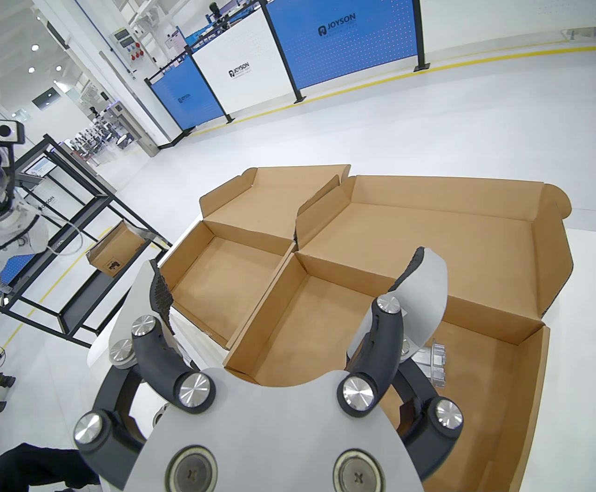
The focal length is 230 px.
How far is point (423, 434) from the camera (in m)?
0.057
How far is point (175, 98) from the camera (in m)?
3.682
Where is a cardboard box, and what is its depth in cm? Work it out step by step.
Location: (117, 248)
Edges: (107, 234), (131, 259)
Apparent size = √((131 − 107)² + (259 − 234)²) = 35 px
Real size ≈ 20.5 cm
Depth = focal length × real size ÷ apparent size = 230 × 20.5 ÷ 35 = 134.7 cm
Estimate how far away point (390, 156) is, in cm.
155.2
